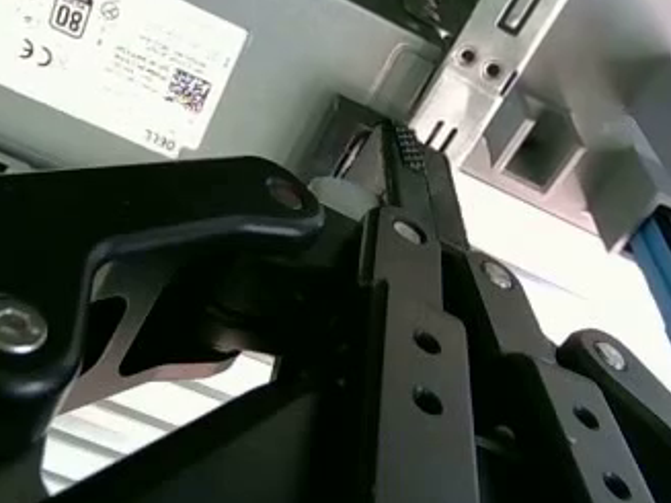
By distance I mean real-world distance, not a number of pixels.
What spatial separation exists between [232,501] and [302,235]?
0.167ft

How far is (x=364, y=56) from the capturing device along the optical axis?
20.3 centimetres

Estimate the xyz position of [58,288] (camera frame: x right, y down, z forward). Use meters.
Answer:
(-0.028, 0.004, 0.081)

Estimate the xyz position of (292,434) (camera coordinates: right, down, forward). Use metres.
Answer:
(-0.004, 0.018, 0.082)

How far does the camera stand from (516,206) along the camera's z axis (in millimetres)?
408

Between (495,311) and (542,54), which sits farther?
(542,54)

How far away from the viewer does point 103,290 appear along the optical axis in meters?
0.092

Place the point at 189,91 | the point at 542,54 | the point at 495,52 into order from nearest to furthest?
the point at 495,52 < the point at 189,91 < the point at 542,54

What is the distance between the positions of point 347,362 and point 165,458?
30 mm

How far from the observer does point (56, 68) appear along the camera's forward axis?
0.209m

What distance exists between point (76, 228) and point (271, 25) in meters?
0.123

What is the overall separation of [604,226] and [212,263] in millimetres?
303

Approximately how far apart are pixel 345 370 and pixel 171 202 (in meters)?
0.031

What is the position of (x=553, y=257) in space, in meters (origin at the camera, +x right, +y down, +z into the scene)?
(0.114, 0.003, 0.424)

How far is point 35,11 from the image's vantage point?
0.201 m

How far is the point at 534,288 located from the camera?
1.427ft

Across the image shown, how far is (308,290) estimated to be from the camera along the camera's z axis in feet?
0.383

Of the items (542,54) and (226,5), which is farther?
(542,54)

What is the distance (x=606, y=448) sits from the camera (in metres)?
0.089

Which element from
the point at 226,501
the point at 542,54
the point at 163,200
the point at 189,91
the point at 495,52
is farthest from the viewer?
the point at 542,54

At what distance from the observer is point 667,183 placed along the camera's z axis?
1.195 ft

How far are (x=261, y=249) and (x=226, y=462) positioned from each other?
0.041 metres

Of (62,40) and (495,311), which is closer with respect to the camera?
(495,311)
